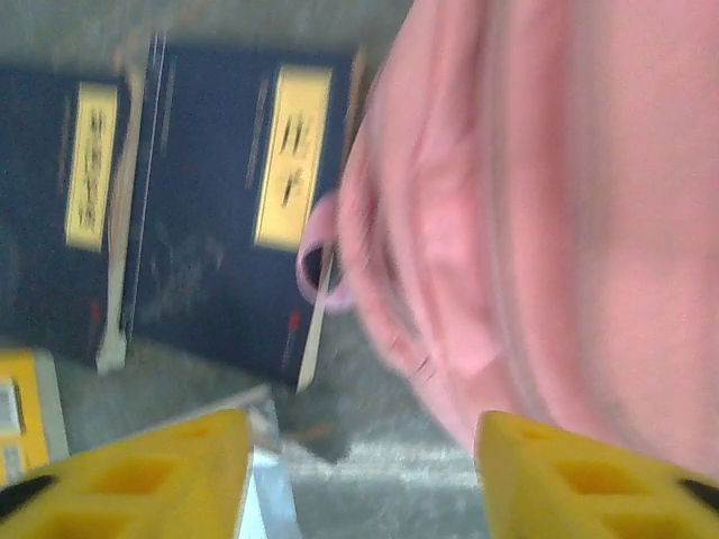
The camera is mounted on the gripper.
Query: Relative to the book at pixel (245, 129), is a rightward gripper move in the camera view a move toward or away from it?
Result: away from
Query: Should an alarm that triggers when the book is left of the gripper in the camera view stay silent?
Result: no
